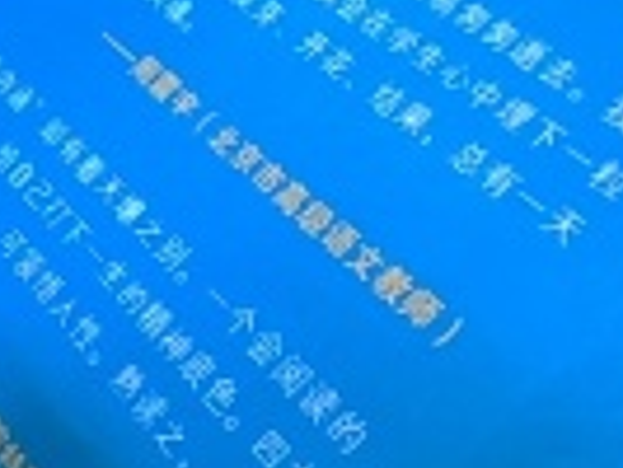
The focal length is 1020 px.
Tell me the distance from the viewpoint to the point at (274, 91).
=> approx. 11.0 cm
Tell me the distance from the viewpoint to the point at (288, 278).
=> approx. 9.8 cm
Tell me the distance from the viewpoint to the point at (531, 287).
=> approx. 9.0 cm
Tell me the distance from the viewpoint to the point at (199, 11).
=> approx. 11.9 cm
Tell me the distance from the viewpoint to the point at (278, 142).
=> approx. 10.6 cm
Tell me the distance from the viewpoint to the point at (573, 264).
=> approx. 9.0 cm
